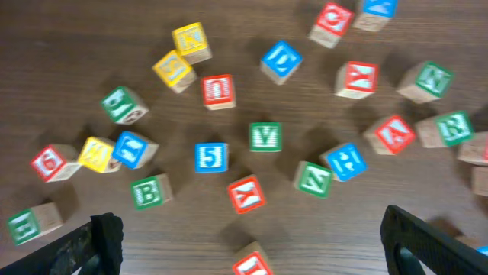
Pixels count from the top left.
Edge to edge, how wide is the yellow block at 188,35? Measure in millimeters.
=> approx. 33 millimeters
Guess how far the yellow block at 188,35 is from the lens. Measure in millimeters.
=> approx. 264 millimeters
